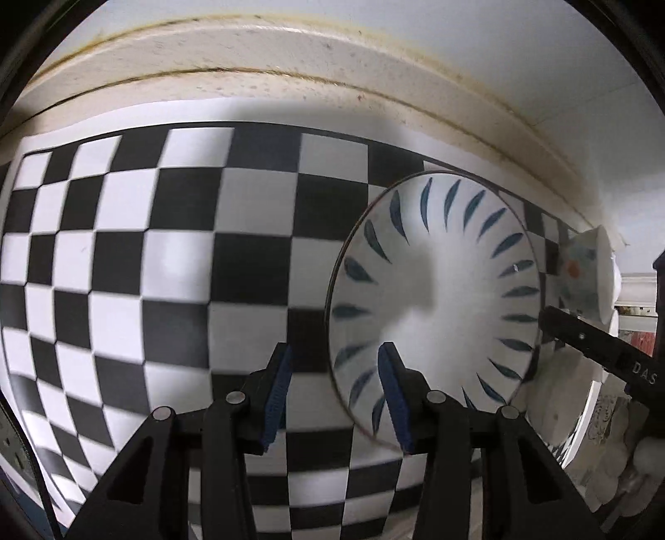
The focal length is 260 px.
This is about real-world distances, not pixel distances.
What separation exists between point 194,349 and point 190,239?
0.071 metres

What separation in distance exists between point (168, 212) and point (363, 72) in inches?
8.01

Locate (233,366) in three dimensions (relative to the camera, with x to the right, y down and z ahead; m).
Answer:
(-0.066, 0.053, 0.152)

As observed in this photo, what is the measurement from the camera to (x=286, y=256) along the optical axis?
0.162 meters

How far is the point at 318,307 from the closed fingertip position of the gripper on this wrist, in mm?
43

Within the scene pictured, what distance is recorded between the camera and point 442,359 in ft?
0.607

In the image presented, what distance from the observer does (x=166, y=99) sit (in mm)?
132

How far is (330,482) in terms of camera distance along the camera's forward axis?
6.58 inches

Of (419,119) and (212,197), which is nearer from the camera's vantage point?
(212,197)

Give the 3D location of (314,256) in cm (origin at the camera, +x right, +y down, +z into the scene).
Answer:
(-1.3, -1.9, 16.6)

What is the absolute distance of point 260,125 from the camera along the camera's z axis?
0.156m

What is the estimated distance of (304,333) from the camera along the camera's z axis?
0.164 metres

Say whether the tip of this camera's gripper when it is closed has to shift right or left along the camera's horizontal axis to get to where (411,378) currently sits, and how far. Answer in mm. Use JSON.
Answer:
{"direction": "right", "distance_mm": 27}

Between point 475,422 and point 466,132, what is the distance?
274 mm

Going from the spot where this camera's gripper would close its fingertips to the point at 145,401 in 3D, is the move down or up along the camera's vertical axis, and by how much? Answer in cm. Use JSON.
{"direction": "down", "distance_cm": 4.9}

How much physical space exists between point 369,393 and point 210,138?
21.9 cm

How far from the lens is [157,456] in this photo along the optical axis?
4.7 cm

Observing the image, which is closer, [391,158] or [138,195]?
[138,195]

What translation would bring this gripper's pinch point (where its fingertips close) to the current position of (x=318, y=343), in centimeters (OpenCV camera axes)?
(-1.0, 0.4, 3.6)

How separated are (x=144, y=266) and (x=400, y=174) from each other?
0.201m

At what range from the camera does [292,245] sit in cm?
16.3

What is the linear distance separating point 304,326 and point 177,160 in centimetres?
14.8

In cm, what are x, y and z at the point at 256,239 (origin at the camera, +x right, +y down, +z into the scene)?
(-5.0, -3.0, 15.7)

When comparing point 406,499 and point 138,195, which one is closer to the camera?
point 138,195

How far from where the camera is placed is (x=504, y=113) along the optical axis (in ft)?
0.605
